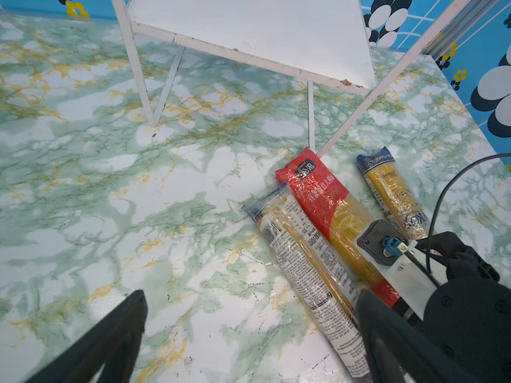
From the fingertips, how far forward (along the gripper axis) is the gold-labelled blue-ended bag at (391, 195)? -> About 0.250 m along the axis.
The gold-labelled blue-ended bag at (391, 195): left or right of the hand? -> I'd say right.
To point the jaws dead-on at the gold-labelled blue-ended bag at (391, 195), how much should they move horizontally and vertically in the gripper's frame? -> Shift 0.244 m right and 0.103 m down.
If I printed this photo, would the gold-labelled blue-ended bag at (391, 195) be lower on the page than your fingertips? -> No.
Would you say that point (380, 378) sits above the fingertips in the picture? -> No.
